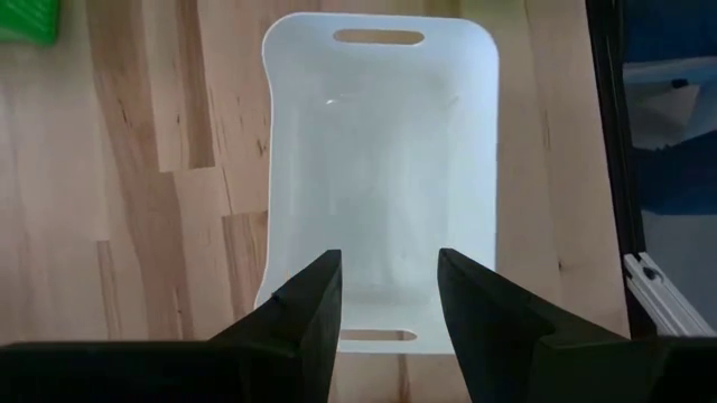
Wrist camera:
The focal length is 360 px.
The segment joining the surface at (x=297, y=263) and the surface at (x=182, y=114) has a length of 0.154 m.
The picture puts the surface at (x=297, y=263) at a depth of 0.296 m.
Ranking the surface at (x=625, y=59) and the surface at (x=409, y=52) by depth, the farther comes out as the surface at (x=625, y=59).
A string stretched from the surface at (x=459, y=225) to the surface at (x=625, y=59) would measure 0.204 m.
